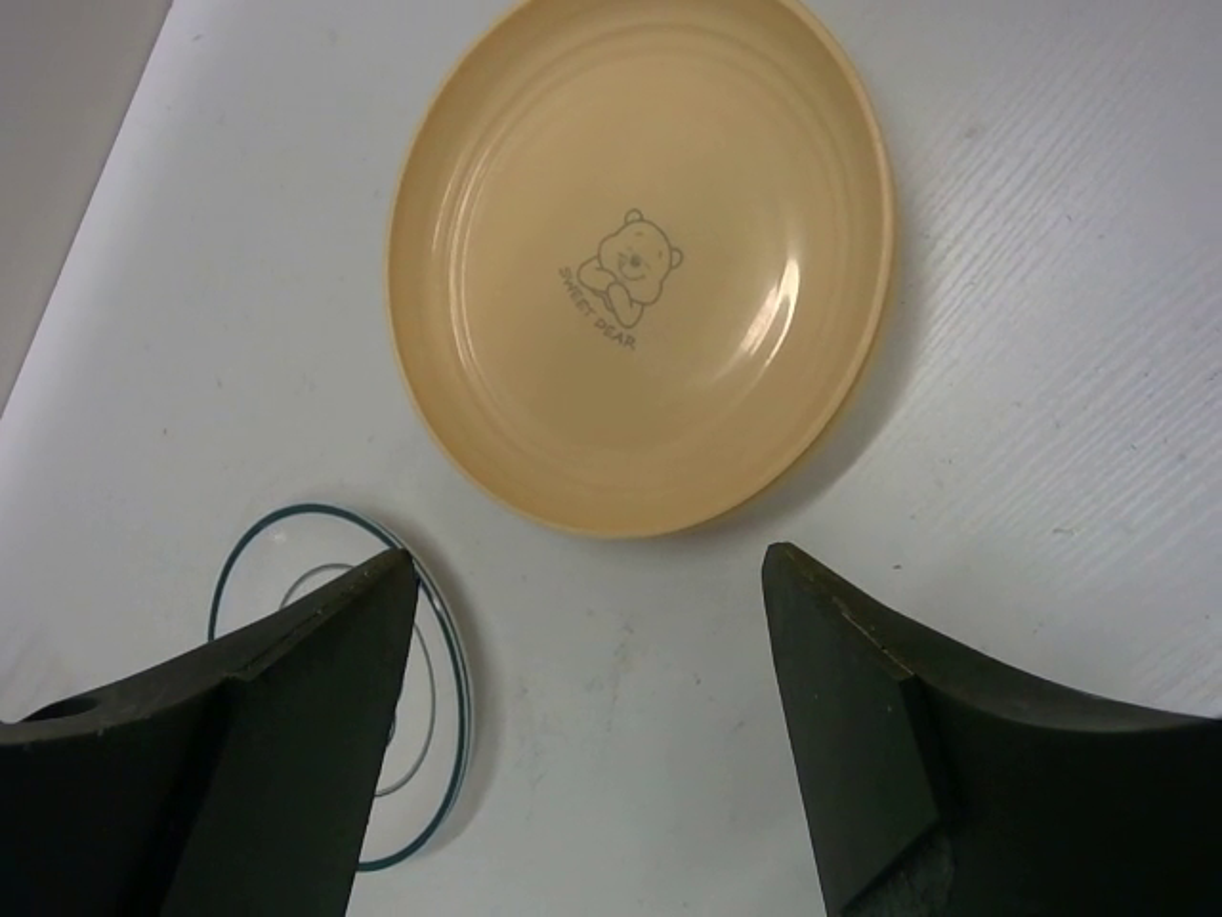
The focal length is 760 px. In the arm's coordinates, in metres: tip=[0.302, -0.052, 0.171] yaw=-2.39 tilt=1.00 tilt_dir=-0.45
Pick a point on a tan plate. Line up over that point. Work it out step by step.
Tan plate: at (642, 228)
Where the gripper would land: (798, 524)
Gap right in the picture ~ -0.049 m
Gap up in the picture ~ 0.110 m
Picture right, in the arm's axes = (cos(yaw), sin(yaw)) = (cos(-2.39), sin(-2.39)) = (-0.731, -0.683)
Picture up, in the arm's axes = (-sin(yaw), cos(yaw)) = (0.683, -0.731)
Move = gap right * picture right + gap up * picture up = -0.049 * (-0.731, -0.683) + 0.110 * (0.683, -0.731) = (0.111, -0.047) m
Goal = tip + move = (0.302, -0.052) + (0.111, -0.047) = (0.413, -0.099) m
Length of the move = sqrt(0.111**2 + (-0.047)**2) = 0.121 m
Lined up already (within 0.02 m)? 0.121 >= 0.02, so no
